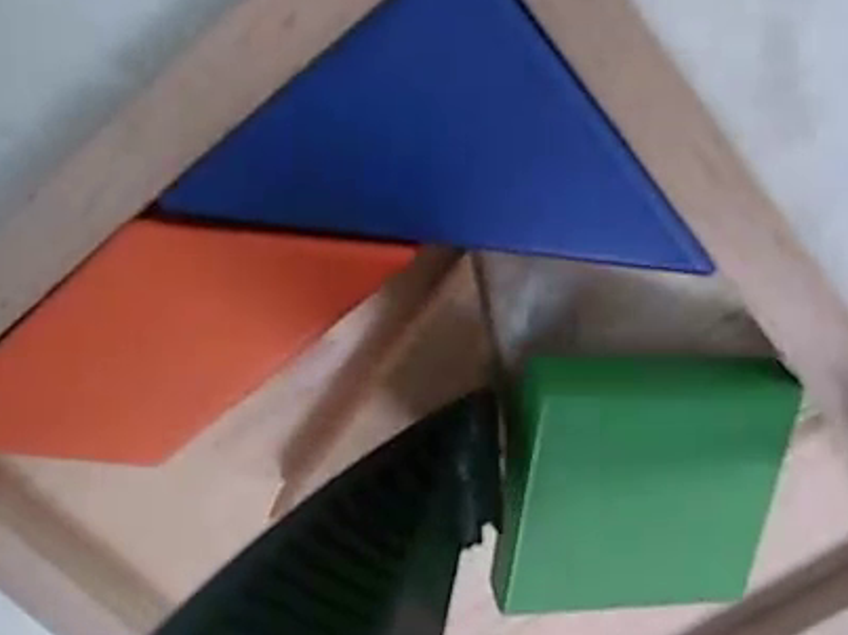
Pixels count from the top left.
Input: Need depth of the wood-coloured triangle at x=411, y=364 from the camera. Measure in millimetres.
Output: Its depth is about 128 mm.
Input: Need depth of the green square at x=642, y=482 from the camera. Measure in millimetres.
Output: Its depth is about 124 mm.
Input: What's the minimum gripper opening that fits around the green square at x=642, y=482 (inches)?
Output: Looks like 1.4 in.
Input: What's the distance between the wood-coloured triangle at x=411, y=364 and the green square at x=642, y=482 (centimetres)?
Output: About 3.5 cm.
